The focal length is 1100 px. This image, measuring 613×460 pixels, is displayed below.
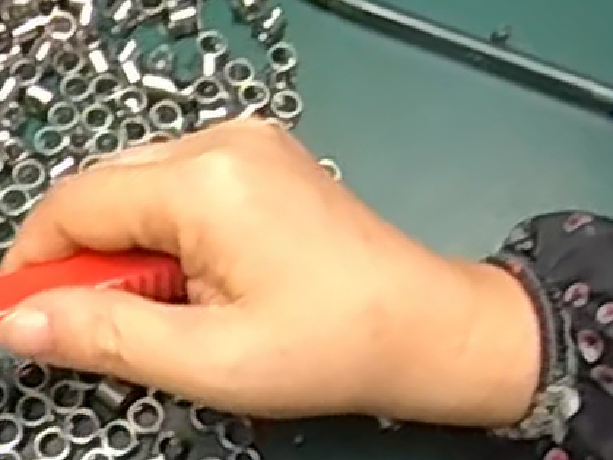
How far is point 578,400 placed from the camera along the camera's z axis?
0.882 ft

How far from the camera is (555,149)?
38.3cm

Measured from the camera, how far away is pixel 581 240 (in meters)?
0.289

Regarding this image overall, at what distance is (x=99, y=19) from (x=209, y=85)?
4.6cm

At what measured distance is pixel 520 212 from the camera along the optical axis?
375mm

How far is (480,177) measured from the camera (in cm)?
37.9

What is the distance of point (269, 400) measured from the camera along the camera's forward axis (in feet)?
0.820

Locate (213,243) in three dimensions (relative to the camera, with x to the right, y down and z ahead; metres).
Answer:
(-0.021, 0.003, 0.247)

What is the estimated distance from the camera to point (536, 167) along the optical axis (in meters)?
0.382

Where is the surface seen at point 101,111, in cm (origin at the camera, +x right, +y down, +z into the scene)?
(-6.8, -3.9, 35.9)

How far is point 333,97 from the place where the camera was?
0.384 meters

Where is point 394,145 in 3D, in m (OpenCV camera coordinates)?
(0.030, -0.029, 0.383)

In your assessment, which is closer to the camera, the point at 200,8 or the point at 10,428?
the point at 10,428

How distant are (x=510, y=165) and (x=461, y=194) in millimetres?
21

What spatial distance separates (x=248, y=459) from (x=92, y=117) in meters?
0.123

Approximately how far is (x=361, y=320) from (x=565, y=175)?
0.510 feet

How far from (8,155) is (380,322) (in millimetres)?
154

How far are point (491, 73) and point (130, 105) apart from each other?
12.6 centimetres

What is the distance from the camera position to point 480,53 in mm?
388
